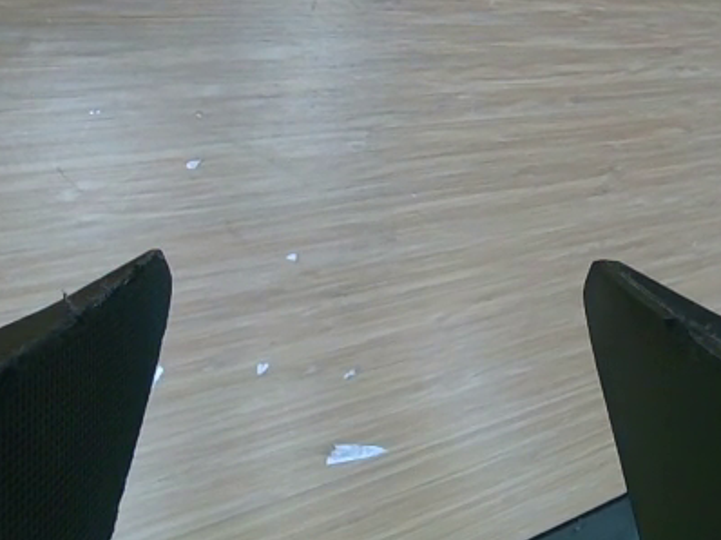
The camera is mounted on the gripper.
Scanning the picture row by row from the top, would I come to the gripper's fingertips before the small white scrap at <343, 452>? Yes.
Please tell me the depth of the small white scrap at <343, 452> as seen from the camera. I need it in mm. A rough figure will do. Estimated at 348 millimetres.
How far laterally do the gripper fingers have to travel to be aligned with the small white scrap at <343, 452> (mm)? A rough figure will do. 24 millimetres to the left.
